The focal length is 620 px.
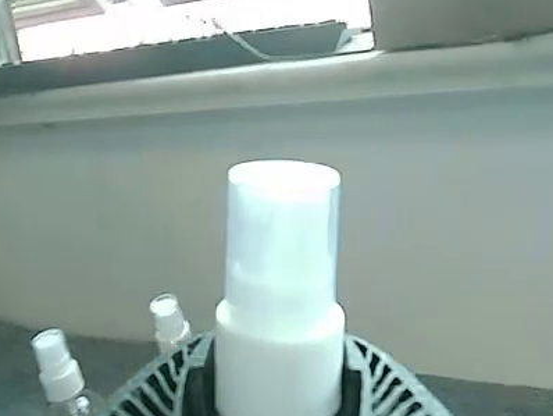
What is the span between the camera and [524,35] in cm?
37.2

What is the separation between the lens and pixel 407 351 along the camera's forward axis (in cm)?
52.9

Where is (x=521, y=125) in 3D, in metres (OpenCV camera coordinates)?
(0.167, -0.056, 0.424)

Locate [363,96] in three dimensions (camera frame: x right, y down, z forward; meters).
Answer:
(0.061, -0.078, 0.439)

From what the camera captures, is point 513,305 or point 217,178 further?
point 217,178

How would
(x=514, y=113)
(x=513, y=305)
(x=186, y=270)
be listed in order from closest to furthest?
(x=514, y=113) < (x=513, y=305) < (x=186, y=270)

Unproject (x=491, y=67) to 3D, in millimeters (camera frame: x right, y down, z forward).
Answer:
(132, -86, 386)

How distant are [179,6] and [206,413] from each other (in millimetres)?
883

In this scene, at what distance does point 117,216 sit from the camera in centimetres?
62.5

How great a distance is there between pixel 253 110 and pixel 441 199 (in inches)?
6.51

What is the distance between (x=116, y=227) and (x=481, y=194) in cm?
35.8

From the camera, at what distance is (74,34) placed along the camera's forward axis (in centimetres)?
96.7

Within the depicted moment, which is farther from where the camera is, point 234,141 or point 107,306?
point 107,306

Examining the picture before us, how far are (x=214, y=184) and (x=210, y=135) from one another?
0.146 feet

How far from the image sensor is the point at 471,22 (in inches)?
15.14

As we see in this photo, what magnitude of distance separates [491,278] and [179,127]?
28.9 cm

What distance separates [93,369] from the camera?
2.075 feet

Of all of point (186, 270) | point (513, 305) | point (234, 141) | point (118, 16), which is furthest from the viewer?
point (118, 16)

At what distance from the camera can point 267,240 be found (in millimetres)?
106

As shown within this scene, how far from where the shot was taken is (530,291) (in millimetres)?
464

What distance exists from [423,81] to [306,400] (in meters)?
0.34

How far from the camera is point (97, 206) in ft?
2.07

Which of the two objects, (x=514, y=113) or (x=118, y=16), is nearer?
(x=514, y=113)
